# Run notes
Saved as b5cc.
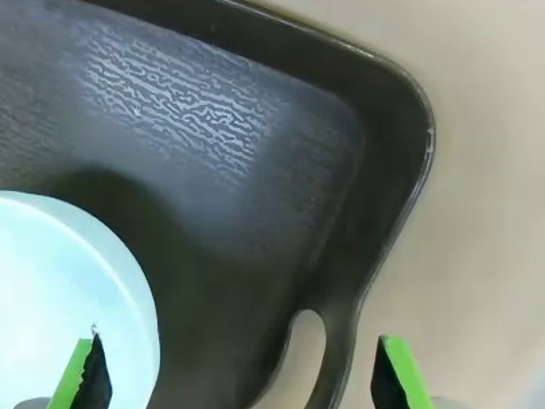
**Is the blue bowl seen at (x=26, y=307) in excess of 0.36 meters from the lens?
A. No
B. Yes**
A

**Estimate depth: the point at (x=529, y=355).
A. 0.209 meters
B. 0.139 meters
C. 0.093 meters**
A

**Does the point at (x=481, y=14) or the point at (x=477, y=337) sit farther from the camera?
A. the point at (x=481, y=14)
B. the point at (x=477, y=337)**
B

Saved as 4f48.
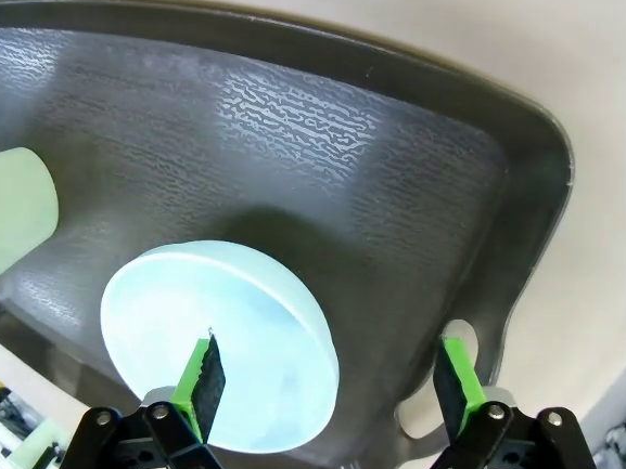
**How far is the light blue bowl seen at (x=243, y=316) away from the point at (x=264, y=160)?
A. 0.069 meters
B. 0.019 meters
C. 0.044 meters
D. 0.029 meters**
A

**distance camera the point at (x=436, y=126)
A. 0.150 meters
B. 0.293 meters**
A

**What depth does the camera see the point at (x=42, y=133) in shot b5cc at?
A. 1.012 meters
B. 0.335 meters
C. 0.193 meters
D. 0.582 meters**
C

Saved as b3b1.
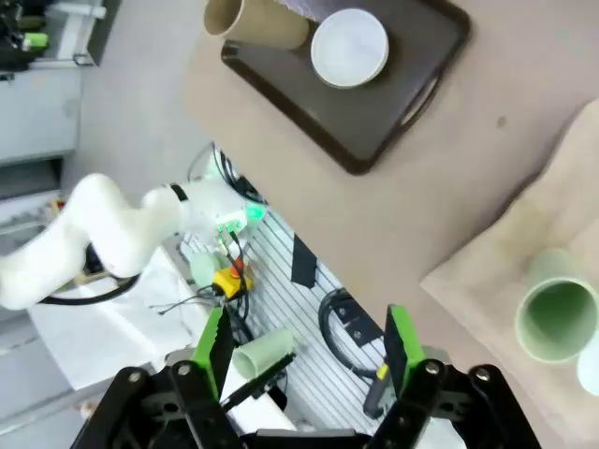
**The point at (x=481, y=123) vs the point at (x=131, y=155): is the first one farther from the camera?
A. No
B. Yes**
A

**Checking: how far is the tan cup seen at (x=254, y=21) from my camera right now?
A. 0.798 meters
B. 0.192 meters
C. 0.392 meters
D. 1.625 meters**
C

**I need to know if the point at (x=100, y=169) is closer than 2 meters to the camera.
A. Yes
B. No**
B

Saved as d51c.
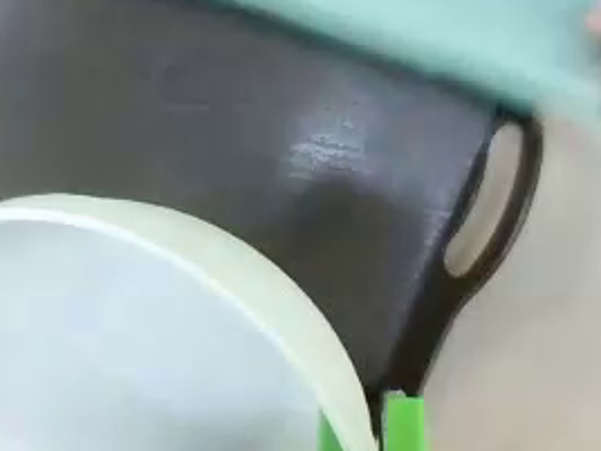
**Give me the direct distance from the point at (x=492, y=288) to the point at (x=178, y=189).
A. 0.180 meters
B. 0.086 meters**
A

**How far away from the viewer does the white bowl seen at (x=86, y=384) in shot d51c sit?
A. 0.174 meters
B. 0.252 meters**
A

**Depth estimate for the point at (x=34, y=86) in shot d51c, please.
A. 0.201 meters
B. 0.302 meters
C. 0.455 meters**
C

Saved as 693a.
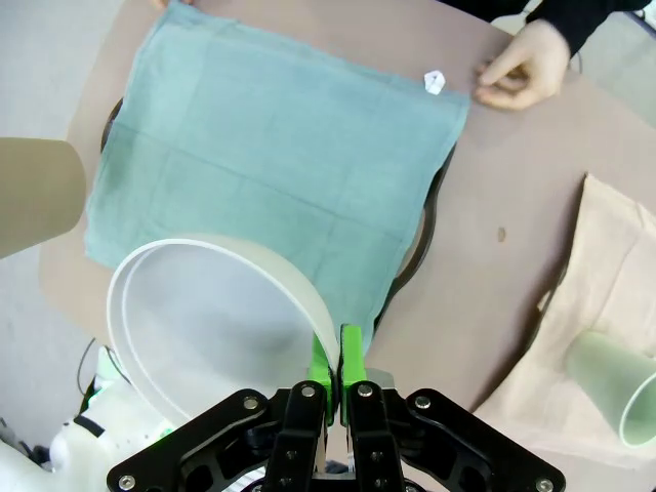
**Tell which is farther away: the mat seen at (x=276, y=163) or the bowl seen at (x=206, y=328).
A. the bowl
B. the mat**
B

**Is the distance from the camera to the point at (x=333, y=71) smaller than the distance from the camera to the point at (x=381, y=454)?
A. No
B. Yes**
A

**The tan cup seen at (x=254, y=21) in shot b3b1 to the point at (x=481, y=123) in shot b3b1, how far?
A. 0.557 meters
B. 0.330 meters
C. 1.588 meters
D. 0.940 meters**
B

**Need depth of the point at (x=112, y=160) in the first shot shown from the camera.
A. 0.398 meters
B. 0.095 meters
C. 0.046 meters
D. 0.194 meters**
D

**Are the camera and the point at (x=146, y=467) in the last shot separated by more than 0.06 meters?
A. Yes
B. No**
A

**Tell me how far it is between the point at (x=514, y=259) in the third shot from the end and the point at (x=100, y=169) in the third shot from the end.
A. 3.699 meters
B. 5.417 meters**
A

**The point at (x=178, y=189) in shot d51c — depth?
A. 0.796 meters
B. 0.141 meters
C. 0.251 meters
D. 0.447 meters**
D

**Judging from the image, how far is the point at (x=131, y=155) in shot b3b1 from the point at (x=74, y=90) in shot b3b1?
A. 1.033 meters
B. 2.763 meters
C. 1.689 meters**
C

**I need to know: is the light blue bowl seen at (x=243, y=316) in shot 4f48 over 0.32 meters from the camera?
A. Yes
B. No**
B

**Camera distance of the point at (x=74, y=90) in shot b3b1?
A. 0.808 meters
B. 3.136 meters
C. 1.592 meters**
B

